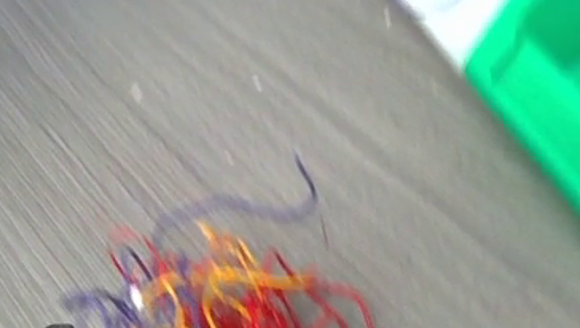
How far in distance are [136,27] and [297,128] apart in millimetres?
130

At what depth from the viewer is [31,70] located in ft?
1.37

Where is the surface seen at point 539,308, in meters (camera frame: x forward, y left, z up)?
(0.273, -0.097, -0.057)

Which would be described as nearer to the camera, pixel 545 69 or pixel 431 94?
pixel 545 69

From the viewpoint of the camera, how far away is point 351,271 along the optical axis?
299 millimetres

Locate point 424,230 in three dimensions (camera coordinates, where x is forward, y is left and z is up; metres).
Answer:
(0.302, -0.057, -0.029)

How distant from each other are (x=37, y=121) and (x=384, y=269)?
221 millimetres

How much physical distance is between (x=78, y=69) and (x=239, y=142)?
122 millimetres

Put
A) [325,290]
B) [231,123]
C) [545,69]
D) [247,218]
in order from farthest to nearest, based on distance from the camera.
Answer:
1. [231,123]
2. [247,218]
3. [325,290]
4. [545,69]

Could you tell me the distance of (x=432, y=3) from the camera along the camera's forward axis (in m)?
0.31

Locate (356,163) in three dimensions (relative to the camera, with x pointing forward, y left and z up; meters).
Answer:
(0.328, -0.030, 0.000)

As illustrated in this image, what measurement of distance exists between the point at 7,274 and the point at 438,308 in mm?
216

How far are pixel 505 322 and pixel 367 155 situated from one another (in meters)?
0.10

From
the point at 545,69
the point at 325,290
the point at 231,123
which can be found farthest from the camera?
the point at 231,123

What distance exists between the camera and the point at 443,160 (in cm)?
31.8

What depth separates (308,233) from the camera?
12.36 inches

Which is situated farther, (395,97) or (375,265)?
(395,97)

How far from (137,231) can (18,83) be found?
14.3 centimetres

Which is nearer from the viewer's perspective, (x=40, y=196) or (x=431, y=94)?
(x=431, y=94)

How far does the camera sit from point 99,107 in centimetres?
38.7

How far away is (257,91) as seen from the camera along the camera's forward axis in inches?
14.34

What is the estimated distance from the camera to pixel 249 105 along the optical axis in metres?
0.36

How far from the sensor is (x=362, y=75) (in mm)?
354
